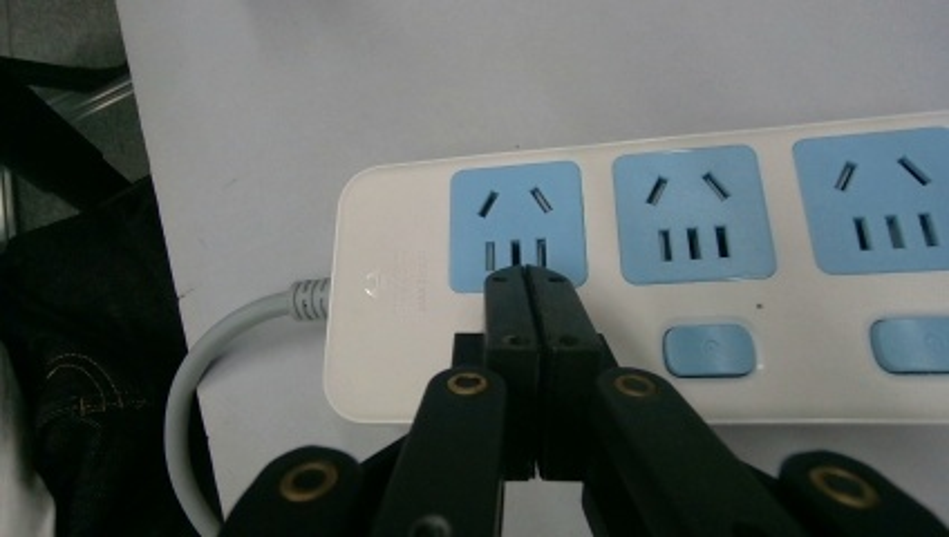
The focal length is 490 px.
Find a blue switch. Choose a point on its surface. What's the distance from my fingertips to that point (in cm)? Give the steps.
Where the fingertips would meet: pixel (512, 296), depth ≈ 11.2 cm
Blue switch: pixel (710, 350), depth ≈ 10.6 cm
Forward = object depth - fingertip depth = 10.6 - 11.2 = -0.6 cm
Right of the fingertips ≈ 4.3 cm
Down from the fingertips ≈ 1.1 cm
Distance = sqrt(forward^2 + right^2 + down^2) = sqrt((-0.6)^2 + 4.3^2 + 1.1^2) = 4.5 cm
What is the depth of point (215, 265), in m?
0.175
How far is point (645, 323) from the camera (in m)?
0.111
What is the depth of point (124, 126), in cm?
119.2
